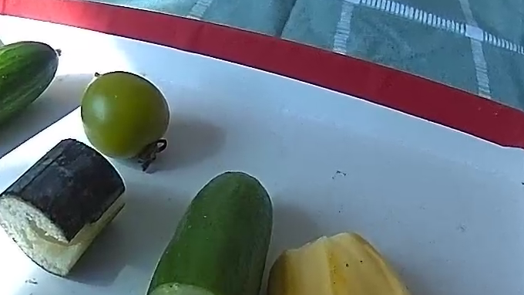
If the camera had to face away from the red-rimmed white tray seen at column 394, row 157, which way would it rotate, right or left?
left
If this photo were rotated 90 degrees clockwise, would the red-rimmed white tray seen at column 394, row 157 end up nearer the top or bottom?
bottom
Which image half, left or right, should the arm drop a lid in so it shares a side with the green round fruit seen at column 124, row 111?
left
